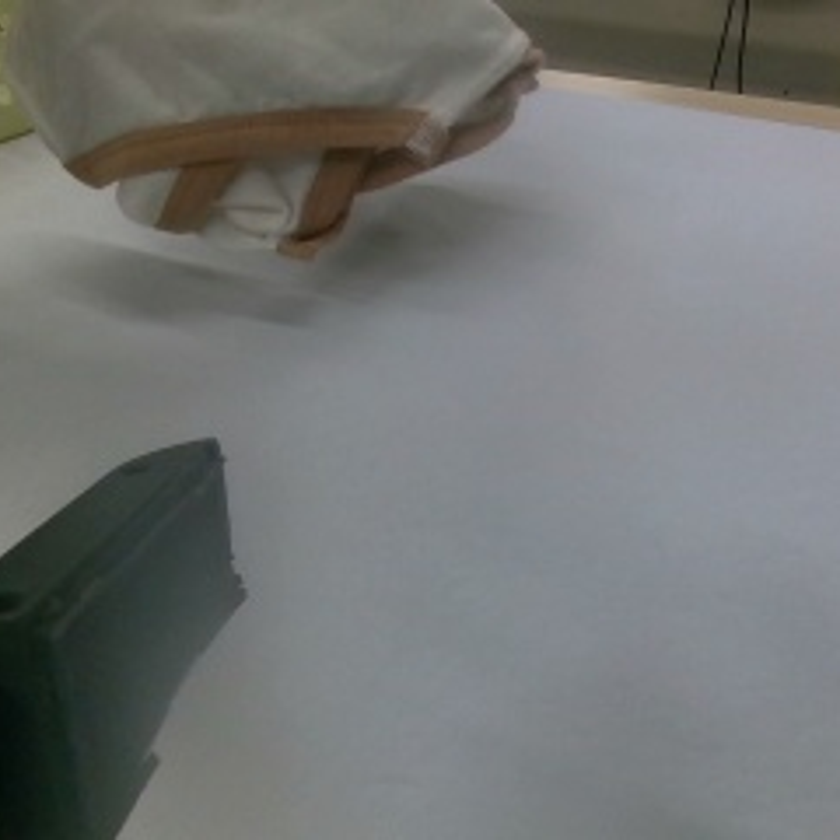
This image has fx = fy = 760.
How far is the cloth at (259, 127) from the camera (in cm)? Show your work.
Actual size ≈ 14.0 cm
Opposite edges: (36, 127), (505, 127)
Size in the image = 505 - 36 = 469 px
Distance from the camera = focal length · actual size / size in the image = 760 · 14.0 / 469 = 22.7 cm
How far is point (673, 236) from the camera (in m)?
0.290
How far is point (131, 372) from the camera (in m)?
0.237
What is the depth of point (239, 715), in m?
0.149
